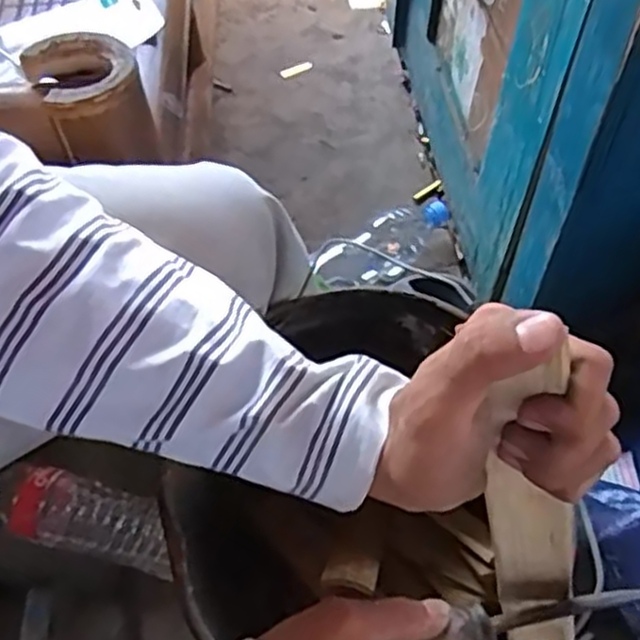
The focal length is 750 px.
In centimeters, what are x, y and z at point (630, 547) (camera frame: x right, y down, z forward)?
(22.5, 16.3, 54.4)

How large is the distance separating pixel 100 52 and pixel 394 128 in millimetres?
730

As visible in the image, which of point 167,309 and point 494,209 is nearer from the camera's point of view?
point 167,309

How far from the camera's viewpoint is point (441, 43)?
1.044 m

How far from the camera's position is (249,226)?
1.738 feet

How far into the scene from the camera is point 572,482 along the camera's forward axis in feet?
1.019

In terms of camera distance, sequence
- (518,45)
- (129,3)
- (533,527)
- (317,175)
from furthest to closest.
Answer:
(317,175) > (129,3) > (518,45) > (533,527)

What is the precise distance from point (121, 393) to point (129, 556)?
22.47 inches

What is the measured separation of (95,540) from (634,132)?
68.4cm

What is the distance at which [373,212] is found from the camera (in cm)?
107.7

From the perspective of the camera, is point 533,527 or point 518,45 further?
point 518,45

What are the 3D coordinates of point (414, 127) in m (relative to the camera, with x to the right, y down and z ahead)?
(0.157, -0.320, 1.209)

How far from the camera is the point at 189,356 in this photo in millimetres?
323

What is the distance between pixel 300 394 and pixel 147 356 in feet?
0.215

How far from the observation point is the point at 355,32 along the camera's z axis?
1342 mm

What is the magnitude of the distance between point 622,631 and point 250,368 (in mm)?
379

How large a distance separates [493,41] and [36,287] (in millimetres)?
676

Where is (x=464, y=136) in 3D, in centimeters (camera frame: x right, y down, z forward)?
(19.6, -25.0, 98.4)

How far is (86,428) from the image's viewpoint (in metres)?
0.349

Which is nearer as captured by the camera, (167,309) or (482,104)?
(167,309)

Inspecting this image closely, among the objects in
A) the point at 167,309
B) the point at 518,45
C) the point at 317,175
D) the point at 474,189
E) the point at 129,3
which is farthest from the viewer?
the point at 317,175

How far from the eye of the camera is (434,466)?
0.934 feet

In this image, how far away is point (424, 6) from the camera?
106.6 cm
